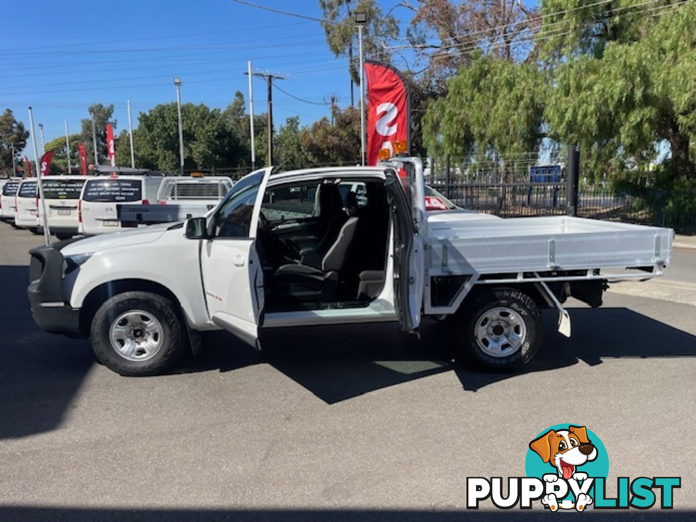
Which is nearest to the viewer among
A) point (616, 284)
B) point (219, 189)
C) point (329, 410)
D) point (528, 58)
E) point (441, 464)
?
point (441, 464)

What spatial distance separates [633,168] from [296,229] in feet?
55.5

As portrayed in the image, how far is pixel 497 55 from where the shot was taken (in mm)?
30781

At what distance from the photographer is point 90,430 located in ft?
14.2

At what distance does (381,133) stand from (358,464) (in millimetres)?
11338

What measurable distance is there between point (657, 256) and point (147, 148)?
205 feet

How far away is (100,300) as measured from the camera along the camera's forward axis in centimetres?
539

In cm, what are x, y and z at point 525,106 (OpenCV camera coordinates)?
(658, -574, 2173)

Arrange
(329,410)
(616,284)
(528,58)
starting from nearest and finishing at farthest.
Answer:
(329,410) → (616,284) → (528,58)

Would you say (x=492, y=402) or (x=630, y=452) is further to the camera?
(x=492, y=402)

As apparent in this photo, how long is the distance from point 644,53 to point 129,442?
58.3ft

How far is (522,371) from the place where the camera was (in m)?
5.52

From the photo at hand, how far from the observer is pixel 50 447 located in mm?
4066

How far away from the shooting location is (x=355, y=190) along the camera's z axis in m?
6.44

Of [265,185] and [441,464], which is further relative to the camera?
[265,185]

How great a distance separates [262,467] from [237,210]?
7.97 ft

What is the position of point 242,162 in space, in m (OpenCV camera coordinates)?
(-10.89, -10.12, 60.19)

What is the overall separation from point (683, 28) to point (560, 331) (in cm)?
1526

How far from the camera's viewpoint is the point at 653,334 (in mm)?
6773

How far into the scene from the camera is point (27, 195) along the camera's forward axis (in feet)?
58.8

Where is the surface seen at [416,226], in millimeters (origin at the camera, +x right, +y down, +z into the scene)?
(604, -304, 5152)

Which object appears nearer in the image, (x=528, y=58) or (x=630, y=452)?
(x=630, y=452)

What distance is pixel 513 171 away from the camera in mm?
21094
